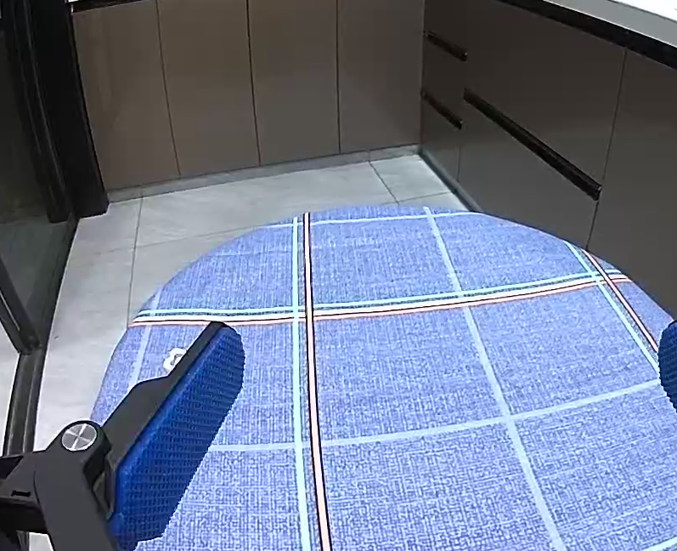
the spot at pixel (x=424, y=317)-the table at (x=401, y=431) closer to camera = table at (x=401, y=431)
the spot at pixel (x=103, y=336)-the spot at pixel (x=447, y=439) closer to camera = spot at pixel (x=447, y=439)
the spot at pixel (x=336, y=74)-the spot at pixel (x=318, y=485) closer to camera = spot at pixel (x=318, y=485)
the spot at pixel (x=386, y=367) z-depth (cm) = 45.9
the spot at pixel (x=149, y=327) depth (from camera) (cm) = 51.1
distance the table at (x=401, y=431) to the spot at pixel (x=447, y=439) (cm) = 3.7
